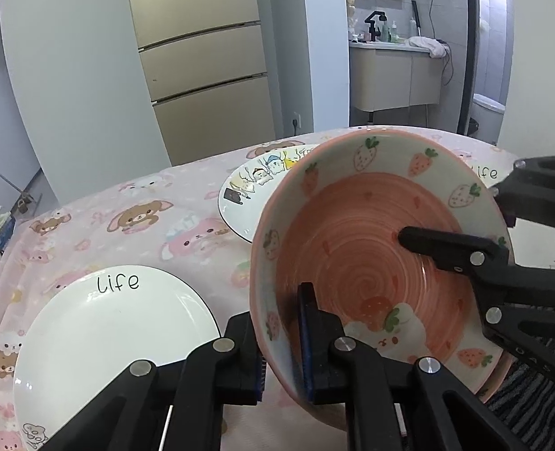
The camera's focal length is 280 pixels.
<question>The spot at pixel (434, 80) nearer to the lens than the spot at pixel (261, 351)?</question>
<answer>No.</answer>
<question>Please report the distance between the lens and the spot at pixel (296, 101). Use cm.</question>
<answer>151</answer>
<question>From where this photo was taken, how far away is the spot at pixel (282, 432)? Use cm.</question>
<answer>14</answer>
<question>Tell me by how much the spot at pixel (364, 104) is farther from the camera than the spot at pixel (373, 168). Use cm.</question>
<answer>137</answer>
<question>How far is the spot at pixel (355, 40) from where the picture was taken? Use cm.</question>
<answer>129</answer>
